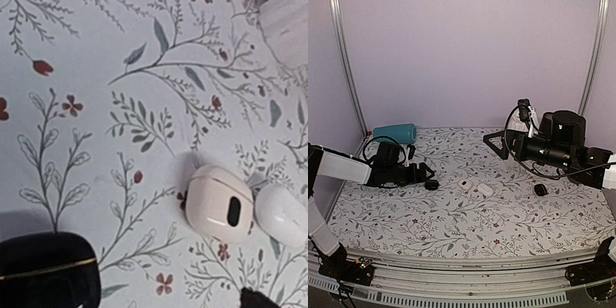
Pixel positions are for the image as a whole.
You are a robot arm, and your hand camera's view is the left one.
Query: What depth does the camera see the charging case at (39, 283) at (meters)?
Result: roughly 0.144 m
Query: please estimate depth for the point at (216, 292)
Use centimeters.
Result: roughly 24.2 cm
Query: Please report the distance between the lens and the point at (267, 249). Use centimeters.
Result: roughly 29.0 cm
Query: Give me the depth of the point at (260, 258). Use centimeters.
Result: roughly 28.2 cm
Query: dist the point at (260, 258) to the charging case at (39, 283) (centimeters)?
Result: roughly 19.0 cm
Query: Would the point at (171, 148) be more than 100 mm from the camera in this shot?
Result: yes
